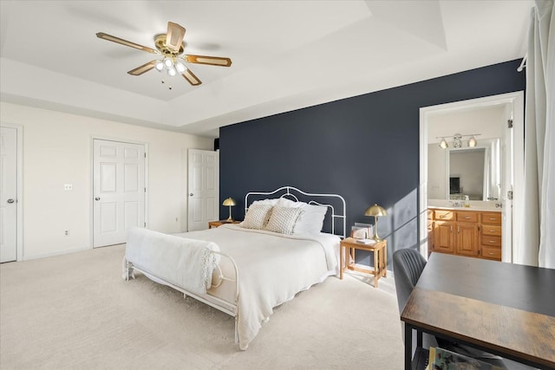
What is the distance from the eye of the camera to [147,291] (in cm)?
291

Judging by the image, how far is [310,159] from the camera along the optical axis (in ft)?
13.7

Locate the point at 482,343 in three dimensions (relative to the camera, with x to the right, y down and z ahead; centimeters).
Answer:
(60, 47, 76)

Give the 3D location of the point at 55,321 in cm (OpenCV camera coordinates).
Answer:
(-199, 122, 231)

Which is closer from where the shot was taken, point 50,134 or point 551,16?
point 551,16

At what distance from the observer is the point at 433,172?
4.91 m

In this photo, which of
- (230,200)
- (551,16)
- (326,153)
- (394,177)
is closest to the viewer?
(551,16)

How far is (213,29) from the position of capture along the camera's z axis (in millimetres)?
2779

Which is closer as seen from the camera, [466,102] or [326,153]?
[466,102]

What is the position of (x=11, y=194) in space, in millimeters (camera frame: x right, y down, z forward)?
(-4155, 149, 4027)

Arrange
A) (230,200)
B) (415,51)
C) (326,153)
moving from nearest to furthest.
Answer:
1. (415,51)
2. (326,153)
3. (230,200)

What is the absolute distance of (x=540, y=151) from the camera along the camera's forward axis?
1.65 m

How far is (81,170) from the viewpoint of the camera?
4719 millimetres

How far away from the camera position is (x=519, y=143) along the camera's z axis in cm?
256

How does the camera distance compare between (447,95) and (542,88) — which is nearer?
(542,88)

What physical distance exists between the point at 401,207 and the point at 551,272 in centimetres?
198

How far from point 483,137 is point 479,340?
4.80 metres

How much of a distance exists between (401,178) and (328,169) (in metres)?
1.06

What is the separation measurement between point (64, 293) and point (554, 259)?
4.26 meters

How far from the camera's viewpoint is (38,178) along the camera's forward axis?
14.0 ft

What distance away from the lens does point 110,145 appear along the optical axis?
200 inches

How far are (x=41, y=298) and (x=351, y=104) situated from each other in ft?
14.6

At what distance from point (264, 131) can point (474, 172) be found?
150 inches
